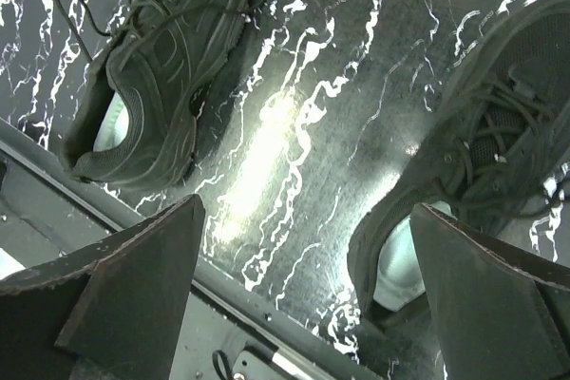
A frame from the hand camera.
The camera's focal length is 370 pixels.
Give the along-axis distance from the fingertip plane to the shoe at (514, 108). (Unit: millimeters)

98

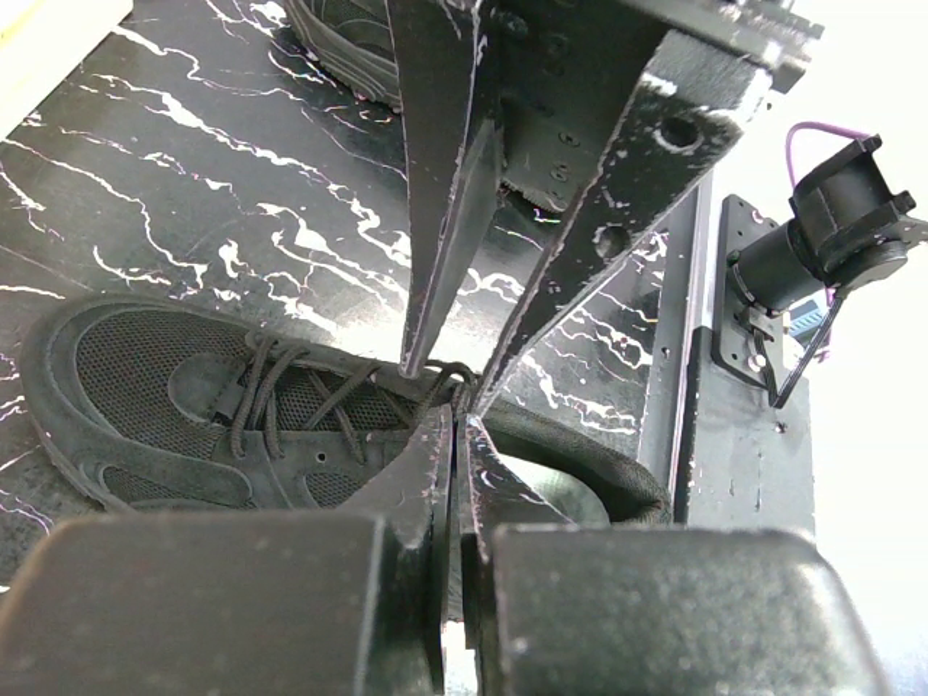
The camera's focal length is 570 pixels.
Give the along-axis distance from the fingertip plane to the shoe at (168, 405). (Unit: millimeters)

38

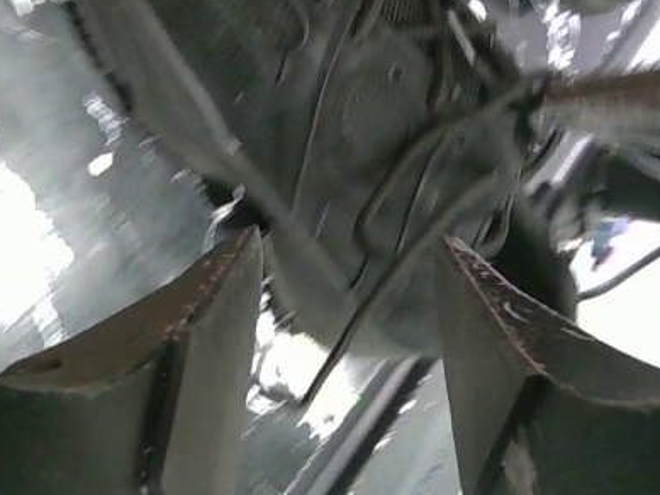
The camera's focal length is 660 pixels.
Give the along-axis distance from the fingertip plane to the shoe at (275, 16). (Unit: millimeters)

74

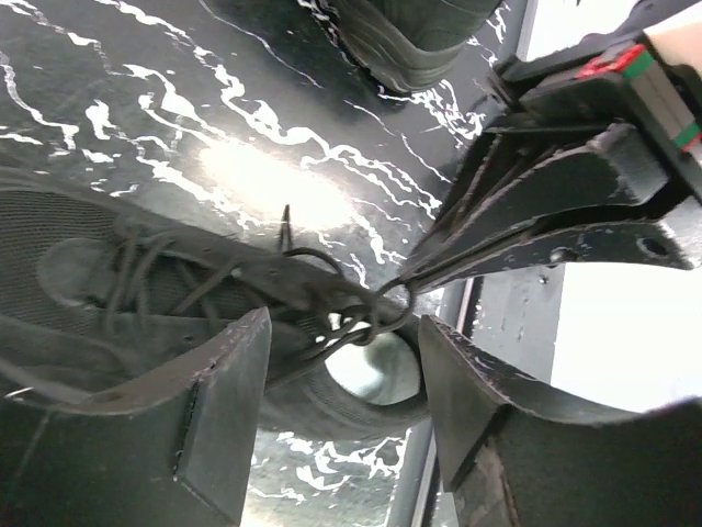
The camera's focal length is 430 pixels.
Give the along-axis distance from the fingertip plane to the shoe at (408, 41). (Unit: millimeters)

269

